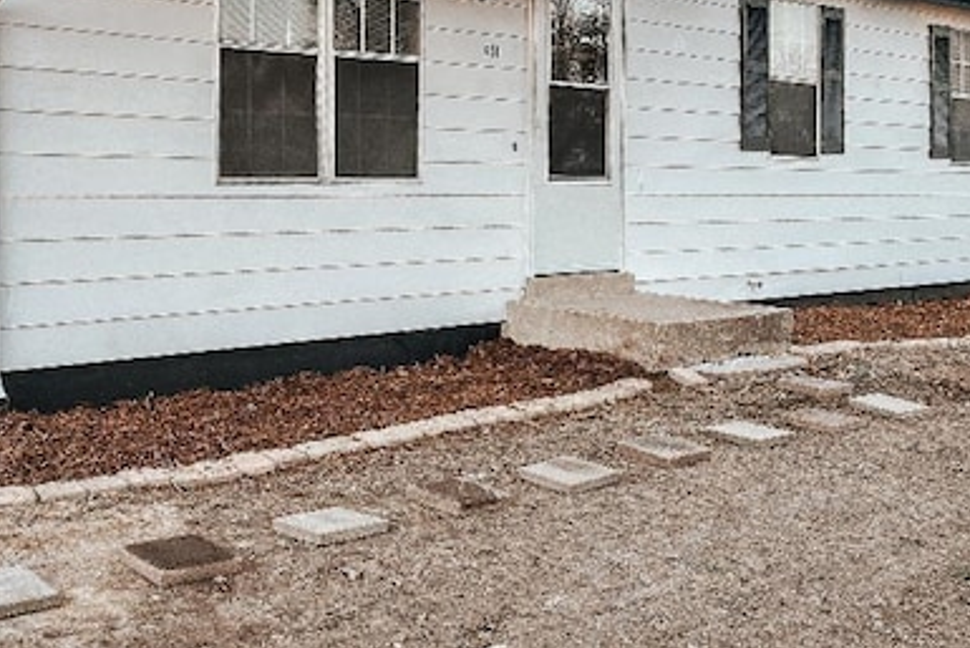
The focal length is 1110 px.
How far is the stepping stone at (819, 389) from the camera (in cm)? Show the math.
Edges: (777, 384), (852, 394)
Real size ≈ 36.7 cm
Size in pixels = √((852 - 777)² + (394 - 384)²) = 76 px
Depth = focal length · real size / size in pixels = 1110 · 36.7 / 76 = 536.0 cm
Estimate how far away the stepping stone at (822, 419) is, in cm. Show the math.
Edges: (784, 414), (860, 422)
Real size ≈ 33.4 cm
Size in pixels = √((860 - 784)² + (422 - 414)²) = 76 px
Depth = focal length · real size / size in pixels = 1110 · 33.4 / 76 = 487.8 cm
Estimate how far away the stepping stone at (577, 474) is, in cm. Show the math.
Edges: (520, 474), (621, 474)
Real size ≈ 35.7 cm
Size in pixels = 621 - 520 = 101 px
Depth = focal length · real size / size in pixels = 1110 · 35.7 / 101 = 392.3 cm
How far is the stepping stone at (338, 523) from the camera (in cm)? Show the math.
Edges: (278, 534), (384, 517)
Real size ≈ 32.1 cm
Size in pixels = √((384 - 278)² + (534 - 517)²) = 107 px
Depth = focal length · real size / size in pixels = 1110 · 32.1 / 107 = 333.0 cm
